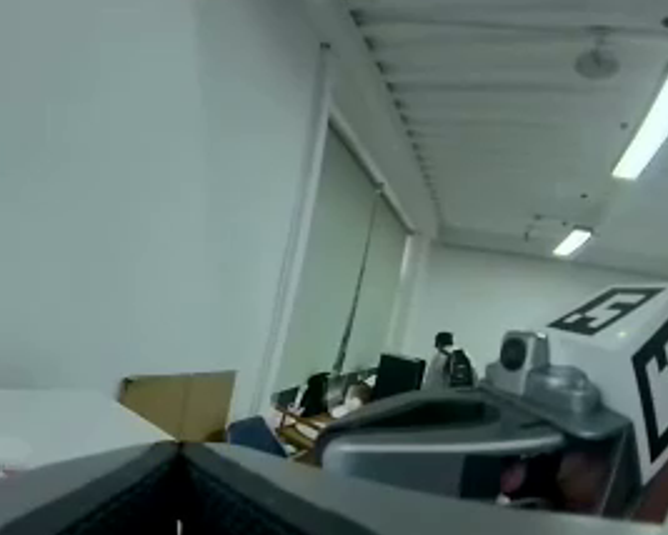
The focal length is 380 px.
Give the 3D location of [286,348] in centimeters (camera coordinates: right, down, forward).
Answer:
(-27.8, 50.9, 235.8)

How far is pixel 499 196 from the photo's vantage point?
157.56 inches

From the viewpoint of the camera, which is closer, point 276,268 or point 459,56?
point 276,268

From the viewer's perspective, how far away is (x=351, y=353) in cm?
361.0

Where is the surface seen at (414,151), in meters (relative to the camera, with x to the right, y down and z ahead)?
(0.720, -0.986, 3.368)

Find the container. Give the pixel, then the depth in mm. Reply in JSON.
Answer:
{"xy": [6, 461], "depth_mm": 259}

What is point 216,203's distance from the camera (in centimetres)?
122.9

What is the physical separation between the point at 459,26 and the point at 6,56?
2.059 m

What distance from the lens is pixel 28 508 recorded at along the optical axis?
0.159 feet

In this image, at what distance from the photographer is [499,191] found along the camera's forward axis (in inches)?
152.80

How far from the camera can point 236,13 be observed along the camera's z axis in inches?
46.84

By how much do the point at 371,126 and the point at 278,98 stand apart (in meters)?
1.245

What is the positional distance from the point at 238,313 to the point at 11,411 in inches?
40.32

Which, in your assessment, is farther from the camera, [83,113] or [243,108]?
[243,108]

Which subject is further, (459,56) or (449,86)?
(449,86)

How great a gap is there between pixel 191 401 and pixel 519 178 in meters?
3.413

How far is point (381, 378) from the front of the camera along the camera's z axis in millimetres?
3494

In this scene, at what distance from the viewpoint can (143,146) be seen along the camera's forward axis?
0.898m
